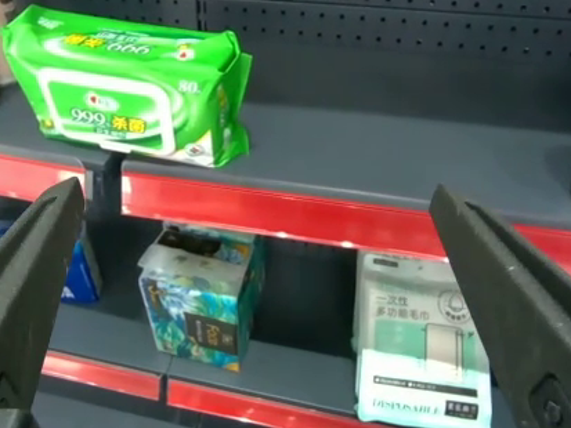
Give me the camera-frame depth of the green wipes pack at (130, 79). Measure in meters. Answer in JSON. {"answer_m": 0.337}
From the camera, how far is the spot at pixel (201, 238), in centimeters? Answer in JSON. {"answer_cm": 61.9}
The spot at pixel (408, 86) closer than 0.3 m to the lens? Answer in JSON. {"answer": false}
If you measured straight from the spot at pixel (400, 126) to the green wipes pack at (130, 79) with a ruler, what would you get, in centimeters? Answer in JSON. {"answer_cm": 26.8}
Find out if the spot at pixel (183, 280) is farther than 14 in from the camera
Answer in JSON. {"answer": true}
